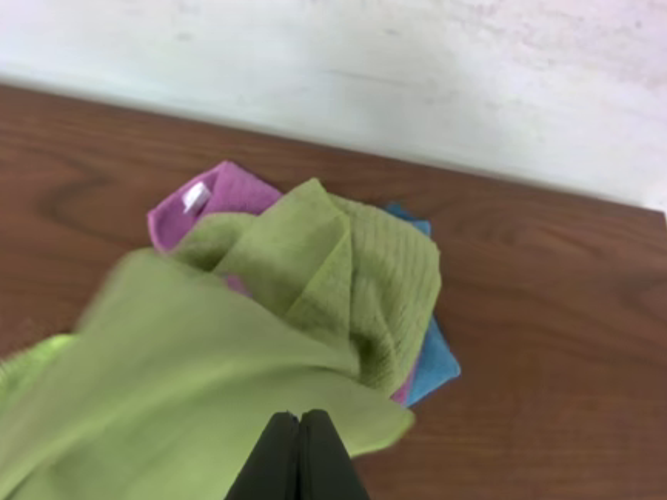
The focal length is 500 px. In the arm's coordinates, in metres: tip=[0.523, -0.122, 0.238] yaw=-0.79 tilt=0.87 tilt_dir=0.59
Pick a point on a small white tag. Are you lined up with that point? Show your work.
Small white tag: pixel (197, 194)
Where the gripper would land if lowered straight down: (212, 482)
Offset right in the image ~ -0.028 m
Offset up in the image ~ 0.192 m
Image right, in the arm's axes = (cos(yaw), sin(yaw)) = (cos(-0.79), sin(-0.79)) = (0.704, -0.710)
Image up, in the arm's axes = (-sin(yaw), cos(yaw)) = (0.710, 0.704)
Move = offset right * image right + offset up * image up = -0.028 * (0.704, -0.710) + 0.192 * (0.710, 0.704) = (0.117, 0.155) m
Target = tip + move = (0.523, -0.122) + (0.117, 0.155) = (0.640, 0.033) m
Distance to move = sqrt(0.117**2 + 0.155**2) = 0.194 m
Lined up (within 0.02 m)? 0.194 >= 0.02, so no
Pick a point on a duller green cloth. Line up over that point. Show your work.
Duller green cloth: pixel (335, 319)
Where the gripper would land if lowered straight down: (212, 482)
Offset right in the image ~ 0.058 m
Offset up in the image ~ 0.087 m
Image right, in the arm's axes = (cos(yaw), sin(yaw)) = (cos(-0.79), sin(-0.79)) = (0.704, -0.710)
Image up, in the arm's axes = (-sin(yaw), cos(yaw)) = (0.710, 0.704)
Move = offset right * image right + offset up * image up = 0.058 * (0.704, -0.710) + 0.087 * (0.710, 0.704) = (0.103, 0.020) m
Target = tip + move = (0.523, -0.122) + (0.103, 0.020) = (0.626, -0.102) m
Distance to move = sqrt(0.103**2 + 0.020**2) = 0.105 m
Already lined up (within 0.02 m)? 0.105 >= 0.02, so no
